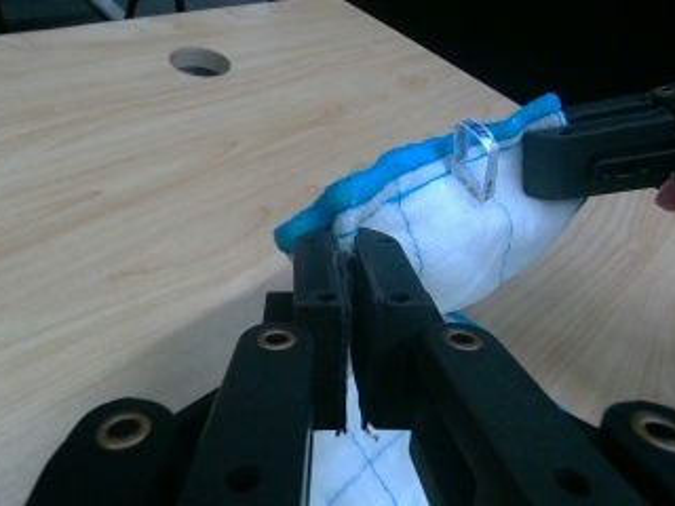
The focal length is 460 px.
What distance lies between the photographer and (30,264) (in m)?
0.21

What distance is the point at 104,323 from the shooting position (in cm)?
19.6

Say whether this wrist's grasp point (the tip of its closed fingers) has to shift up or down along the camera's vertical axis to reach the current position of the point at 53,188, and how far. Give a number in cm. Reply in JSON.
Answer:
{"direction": "up", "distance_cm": 3.8}

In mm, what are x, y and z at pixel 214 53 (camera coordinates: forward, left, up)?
(389, 107, 173)

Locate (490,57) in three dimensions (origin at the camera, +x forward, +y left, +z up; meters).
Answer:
(0.582, -0.188, 0.242)

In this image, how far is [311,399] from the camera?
2.45 inches

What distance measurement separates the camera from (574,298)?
293 mm

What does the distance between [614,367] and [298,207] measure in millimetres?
199

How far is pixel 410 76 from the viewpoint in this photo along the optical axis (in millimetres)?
448

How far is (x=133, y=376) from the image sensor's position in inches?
7.27

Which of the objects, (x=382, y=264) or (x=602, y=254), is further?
(x=602, y=254)

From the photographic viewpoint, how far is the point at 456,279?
12.6 centimetres

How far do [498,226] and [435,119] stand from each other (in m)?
0.28

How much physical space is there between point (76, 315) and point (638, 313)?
32.1 cm

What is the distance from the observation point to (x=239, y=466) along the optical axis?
1.93 inches

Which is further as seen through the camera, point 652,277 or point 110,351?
point 652,277

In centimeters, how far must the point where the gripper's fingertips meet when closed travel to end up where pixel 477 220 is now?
4.5

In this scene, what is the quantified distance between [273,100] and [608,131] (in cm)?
26.4

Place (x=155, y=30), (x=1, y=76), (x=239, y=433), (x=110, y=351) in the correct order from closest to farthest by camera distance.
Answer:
(x=239, y=433), (x=110, y=351), (x=1, y=76), (x=155, y=30)

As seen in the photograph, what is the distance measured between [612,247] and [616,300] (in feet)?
0.18

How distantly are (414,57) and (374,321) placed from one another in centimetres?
46.2

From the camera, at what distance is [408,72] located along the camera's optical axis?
0.45 metres

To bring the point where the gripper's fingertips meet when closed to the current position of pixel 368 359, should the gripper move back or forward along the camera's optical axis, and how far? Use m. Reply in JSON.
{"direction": "back", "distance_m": 0.033}

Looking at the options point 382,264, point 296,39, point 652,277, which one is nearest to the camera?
point 382,264

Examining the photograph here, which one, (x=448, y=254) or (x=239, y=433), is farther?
(x=448, y=254)

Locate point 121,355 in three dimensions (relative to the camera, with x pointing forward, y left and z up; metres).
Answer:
(0.189, 0.093, -0.044)

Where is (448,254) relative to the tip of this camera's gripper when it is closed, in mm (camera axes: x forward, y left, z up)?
(4, -27, 2)
